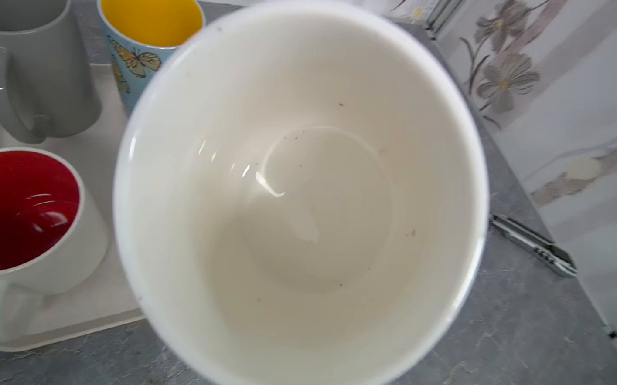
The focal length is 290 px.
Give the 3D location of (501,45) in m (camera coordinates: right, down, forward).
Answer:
(0.381, -0.274, 0.622)

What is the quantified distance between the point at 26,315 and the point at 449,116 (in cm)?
29.7

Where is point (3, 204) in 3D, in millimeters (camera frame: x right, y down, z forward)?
(-233, 9, 205)

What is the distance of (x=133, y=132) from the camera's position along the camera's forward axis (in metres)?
0.06

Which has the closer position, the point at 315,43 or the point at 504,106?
the point at 315,43

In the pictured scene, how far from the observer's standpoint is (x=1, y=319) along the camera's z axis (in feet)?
0.54

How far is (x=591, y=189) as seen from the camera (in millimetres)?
536

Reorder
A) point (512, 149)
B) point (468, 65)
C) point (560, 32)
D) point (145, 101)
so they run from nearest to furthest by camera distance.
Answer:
point (145, 101), point (560, 32), point (512, 149), point (468, 65)

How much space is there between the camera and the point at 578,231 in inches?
21.91

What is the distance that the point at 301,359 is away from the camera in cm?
7.0

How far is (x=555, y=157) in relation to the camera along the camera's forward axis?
0.57m

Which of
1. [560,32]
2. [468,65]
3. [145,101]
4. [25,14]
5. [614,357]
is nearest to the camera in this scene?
[145,101]

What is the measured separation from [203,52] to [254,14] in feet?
0.04

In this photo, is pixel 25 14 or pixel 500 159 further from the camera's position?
pixel 500 159

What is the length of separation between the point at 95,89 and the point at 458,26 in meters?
0.73

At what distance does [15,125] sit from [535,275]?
0.63 meters

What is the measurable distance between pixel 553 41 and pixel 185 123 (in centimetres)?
70.1

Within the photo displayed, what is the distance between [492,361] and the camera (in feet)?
1.20

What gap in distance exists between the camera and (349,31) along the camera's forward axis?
0.214 feet

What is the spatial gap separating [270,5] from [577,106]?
66.9 centimetres

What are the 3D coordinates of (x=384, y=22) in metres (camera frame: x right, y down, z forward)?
(0.015, -0.033, 0.063)

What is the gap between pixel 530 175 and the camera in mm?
609
